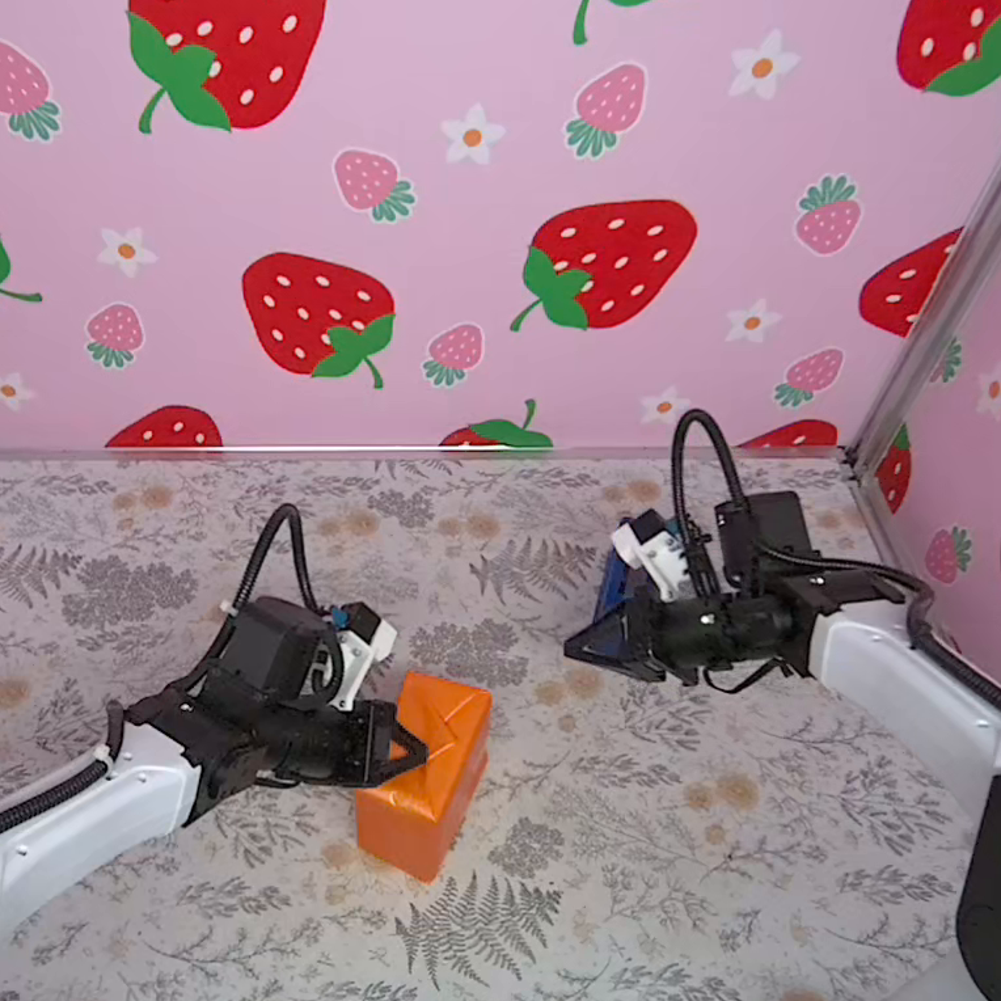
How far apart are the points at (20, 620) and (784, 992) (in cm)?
85.0
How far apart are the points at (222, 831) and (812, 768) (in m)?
0.594
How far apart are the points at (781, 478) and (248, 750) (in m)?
0.878
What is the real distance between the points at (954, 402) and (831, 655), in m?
0.625
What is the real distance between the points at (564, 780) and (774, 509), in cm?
36.4
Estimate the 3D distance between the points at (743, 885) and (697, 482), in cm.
52.1
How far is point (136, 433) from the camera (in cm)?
127.3
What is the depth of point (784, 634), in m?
0.668
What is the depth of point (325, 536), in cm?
116.0
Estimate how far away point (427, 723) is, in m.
0.845
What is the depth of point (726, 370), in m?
1.182
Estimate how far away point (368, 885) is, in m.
0.887
